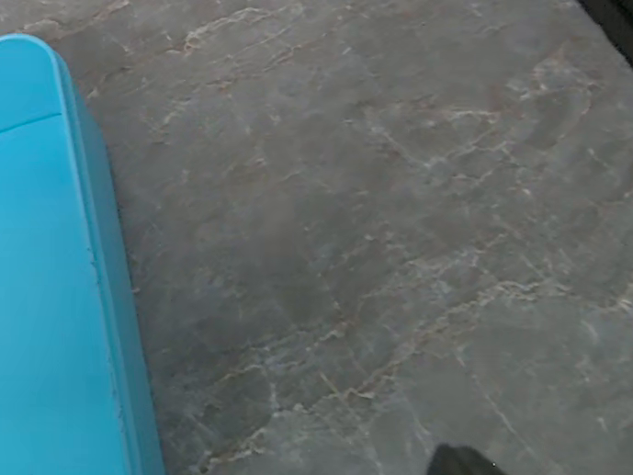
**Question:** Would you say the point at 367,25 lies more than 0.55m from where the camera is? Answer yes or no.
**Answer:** No.

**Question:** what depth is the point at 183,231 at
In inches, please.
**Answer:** Approx. 9.4in.

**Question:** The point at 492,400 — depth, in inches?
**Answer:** Approx. 8.9in.

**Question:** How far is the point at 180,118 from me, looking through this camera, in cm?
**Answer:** Approx. 25.7cm.

